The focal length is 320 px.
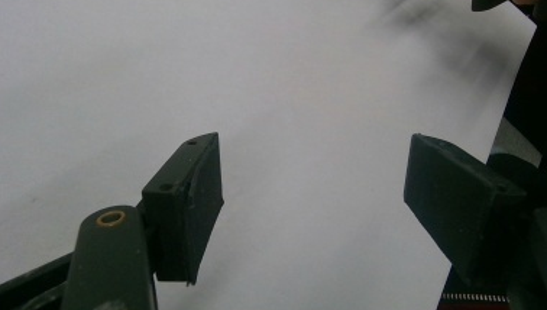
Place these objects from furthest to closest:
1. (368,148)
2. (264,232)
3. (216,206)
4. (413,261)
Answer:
(368,148), (413,261), (264,232), (216,206)

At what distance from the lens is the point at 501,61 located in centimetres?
35.3

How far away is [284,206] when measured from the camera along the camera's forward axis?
0.17 m

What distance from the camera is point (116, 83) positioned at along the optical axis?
0.17 meters

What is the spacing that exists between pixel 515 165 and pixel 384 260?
0.21m

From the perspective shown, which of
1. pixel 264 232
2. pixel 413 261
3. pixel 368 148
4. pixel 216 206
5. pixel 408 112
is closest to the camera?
pixel 216 206

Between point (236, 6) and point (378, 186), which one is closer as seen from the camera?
point (378, 186)

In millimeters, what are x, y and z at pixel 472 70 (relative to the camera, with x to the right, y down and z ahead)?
(209, -89, 321)

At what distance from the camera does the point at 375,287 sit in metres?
0.17

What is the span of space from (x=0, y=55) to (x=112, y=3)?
68 millimetres

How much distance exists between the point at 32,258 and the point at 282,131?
0.14m

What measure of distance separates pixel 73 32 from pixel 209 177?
14.5 centimetres

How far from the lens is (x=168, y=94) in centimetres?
18.0

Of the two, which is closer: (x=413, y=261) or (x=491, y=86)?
(x=413, y=261)

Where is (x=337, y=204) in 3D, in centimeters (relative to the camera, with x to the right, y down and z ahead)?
(3.9, 3.0, 18.8)

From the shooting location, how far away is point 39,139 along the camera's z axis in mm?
146

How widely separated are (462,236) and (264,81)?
159 millimetres

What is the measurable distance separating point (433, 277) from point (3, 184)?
8.91 inches

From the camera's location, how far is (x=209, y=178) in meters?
0.09

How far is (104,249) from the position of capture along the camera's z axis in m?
0.06

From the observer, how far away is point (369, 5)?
0.30m

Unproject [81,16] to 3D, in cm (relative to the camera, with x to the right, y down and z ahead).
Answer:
(-11.1, -8.0, 18.3)

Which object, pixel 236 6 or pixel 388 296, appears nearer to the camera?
pixel 388 296
